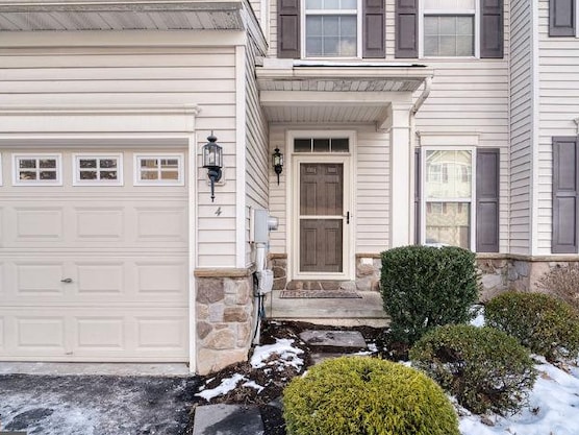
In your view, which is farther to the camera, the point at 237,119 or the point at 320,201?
the point at 320,201

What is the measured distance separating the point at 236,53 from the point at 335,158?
9.20 feet

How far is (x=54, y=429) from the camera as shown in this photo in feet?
7.76

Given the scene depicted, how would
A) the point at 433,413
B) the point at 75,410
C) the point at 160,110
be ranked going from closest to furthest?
the point at 433,413, the point at 75,410, the point at 160,110

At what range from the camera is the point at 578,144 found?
16.5 ft

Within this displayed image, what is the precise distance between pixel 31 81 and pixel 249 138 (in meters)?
2.09

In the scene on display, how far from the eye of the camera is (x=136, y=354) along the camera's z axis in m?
3.33

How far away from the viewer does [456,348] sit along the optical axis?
8.35 ft

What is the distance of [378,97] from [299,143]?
168 cm

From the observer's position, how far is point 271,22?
17.7ft

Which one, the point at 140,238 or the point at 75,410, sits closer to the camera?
the point at 75,410

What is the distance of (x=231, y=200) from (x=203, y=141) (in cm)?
62

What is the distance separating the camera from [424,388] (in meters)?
1.91

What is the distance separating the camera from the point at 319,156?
5665 mm

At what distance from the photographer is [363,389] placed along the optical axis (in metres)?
1.87

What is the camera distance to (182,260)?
132 inches

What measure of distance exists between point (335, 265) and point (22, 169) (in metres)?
4.32

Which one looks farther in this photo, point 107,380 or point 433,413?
point 107,380

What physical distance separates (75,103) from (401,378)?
139 inches

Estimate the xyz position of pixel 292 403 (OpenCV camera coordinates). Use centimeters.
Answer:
(1, 106, 195)

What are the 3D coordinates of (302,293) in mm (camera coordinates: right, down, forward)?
(191, 1136, 5107)

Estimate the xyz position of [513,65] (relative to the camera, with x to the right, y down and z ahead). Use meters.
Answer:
(3.50, -2.38, 5.43)

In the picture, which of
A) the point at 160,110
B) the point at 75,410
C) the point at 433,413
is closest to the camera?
the point at 433,413
